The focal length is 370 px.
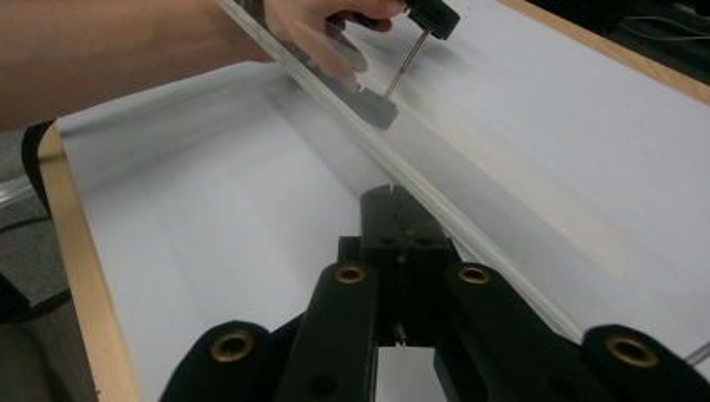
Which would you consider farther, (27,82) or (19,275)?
(19,275)

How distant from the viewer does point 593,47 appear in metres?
0.430

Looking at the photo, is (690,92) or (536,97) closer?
(536,97)

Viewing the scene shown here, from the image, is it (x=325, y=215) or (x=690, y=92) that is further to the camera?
(x=690, y=92)

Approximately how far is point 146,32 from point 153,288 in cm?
17.8

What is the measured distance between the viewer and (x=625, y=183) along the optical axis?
28.2cm

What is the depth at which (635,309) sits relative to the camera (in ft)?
0.730

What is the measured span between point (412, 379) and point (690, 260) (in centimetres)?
20.6

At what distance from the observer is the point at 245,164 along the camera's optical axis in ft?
0.969

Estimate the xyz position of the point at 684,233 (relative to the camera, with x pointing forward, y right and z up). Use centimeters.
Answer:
(25.4, 23.2, -2.3)

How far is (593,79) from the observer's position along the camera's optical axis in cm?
36.2

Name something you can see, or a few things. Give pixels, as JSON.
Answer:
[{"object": "rod", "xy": [401, 71]}, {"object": "small dark block", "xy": [374, 108]}]

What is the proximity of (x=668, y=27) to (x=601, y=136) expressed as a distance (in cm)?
191.9

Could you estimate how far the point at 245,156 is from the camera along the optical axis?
30.1 cm

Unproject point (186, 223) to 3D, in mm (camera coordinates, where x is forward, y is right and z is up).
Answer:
(262, -121, -17)

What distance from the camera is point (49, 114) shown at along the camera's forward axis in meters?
0.259

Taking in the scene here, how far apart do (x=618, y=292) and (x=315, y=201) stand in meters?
0.210

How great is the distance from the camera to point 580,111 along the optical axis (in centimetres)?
33.3
